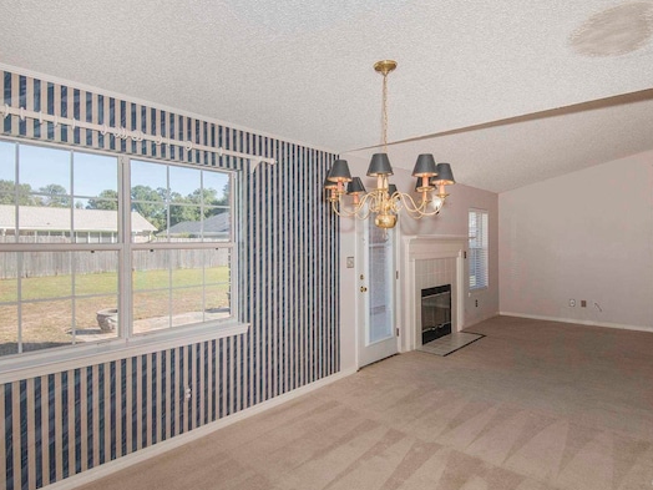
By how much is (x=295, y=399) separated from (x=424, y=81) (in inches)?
115

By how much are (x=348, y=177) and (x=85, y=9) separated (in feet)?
4.71

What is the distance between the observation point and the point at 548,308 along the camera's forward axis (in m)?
6.86

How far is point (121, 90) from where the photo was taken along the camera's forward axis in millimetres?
2372

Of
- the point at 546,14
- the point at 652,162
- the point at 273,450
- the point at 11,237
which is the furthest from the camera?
the point at 652,162

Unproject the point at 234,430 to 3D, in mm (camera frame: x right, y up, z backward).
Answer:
(-736, -1490, -2889)

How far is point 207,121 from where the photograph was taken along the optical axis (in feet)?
9.46

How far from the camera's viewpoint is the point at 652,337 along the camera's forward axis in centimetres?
557

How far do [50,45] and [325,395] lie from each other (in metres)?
3.32

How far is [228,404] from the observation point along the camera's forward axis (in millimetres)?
3010

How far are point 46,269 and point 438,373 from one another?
12.4 ft

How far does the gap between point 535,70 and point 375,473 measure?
109 inches

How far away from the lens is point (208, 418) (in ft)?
9.46

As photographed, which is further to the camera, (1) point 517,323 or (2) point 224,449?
(1) point 517,323

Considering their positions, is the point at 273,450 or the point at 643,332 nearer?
the point at 273,450

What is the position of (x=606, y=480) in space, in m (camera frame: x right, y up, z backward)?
(1.73, -1.46, -2.23)

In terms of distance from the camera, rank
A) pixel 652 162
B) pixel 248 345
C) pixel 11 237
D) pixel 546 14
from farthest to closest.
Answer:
pixel 652 162 → pixel 248 345 → pixel 11 237 → pixel 546 14

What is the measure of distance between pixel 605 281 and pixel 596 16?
599 centimetres

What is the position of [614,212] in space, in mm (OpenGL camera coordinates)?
(4912, 552, -6168)

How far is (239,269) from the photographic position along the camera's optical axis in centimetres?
310

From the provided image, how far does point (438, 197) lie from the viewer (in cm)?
207

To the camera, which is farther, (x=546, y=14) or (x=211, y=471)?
(x=211, y=471)

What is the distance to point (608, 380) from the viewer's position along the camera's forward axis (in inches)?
152
